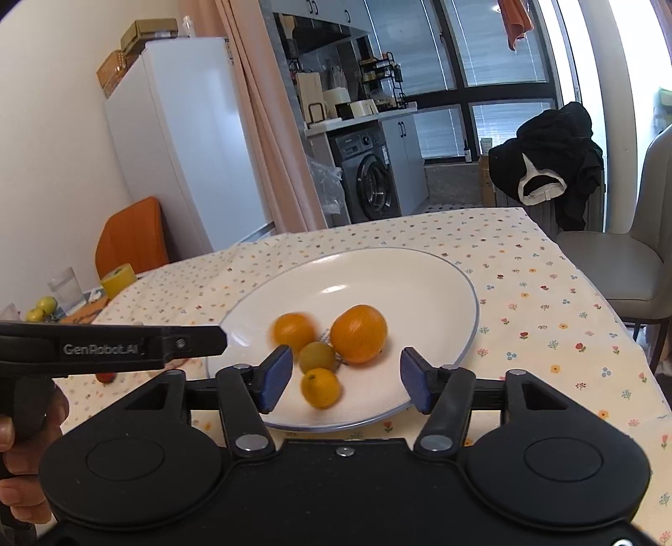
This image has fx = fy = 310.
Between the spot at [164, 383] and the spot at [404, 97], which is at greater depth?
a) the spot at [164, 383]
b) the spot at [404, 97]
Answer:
b) the spot at [404, 97]
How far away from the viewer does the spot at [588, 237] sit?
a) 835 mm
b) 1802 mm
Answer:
a) 835 mm
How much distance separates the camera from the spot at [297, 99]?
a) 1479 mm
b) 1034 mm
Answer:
a) 1479 mm
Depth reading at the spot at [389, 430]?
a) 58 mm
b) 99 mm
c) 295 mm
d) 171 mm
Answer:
d) 171 mm
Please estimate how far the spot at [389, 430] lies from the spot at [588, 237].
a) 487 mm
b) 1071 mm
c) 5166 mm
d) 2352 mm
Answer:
b) 1071 mm
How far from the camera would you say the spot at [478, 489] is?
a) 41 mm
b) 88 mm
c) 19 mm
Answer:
a) 41 mm
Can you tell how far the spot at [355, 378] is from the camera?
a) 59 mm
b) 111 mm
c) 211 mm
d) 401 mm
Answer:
c) 211 mm
